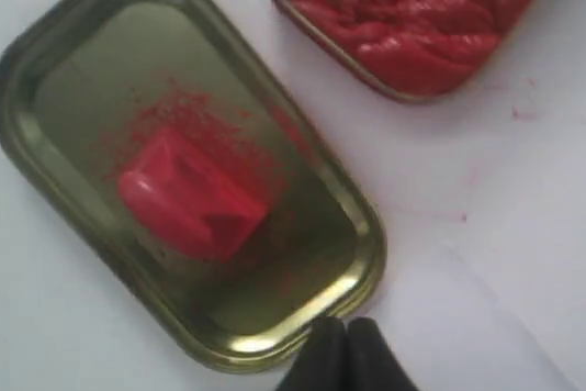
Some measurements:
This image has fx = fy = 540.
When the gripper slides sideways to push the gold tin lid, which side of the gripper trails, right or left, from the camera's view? right
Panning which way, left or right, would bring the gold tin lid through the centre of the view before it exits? left
